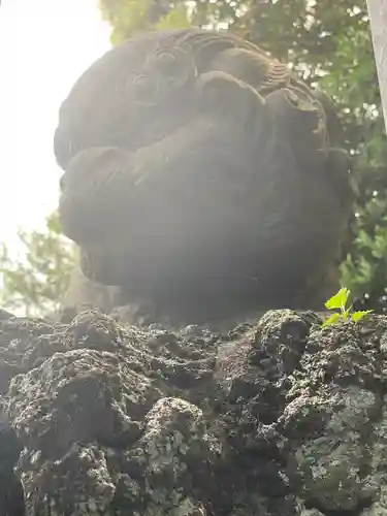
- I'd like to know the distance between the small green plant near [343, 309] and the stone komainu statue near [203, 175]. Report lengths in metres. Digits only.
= 0.38
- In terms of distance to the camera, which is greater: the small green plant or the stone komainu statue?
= stone komainu statue
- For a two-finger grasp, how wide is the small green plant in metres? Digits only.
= 0.06
